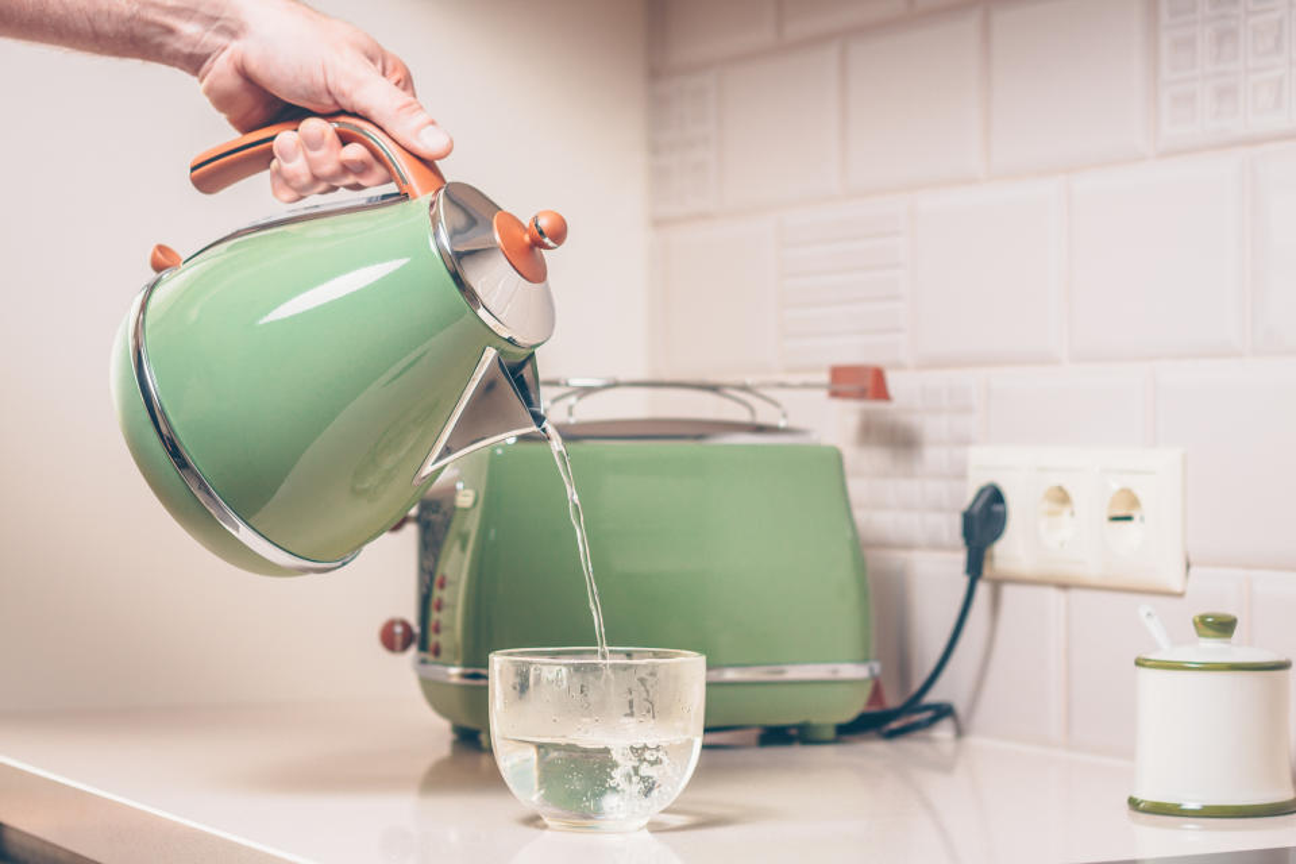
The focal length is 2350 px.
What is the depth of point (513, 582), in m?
1.451
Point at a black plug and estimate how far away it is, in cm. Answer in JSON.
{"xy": [983, 525], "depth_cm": 158.3}
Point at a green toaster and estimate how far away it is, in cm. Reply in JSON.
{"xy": [656, 566], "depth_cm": 146.3}
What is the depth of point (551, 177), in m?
1.854
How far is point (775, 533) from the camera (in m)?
1.492
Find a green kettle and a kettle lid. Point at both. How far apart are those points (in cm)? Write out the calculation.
Green kettle: pixel (330, 358), depth: about 120.4 cm
Kettle lid: pixel (498, 261), depth: about 121.0 cm
Difference in the image plane: about 9.9 cm
Depth difference = 121.0 - 120.4 = 0.6 cm
Straight-line distance = sqrt(difference in the image plane^2 + depth difference^2) = sqrt(9.9^2 + 0.6^2) = 9.9 cm
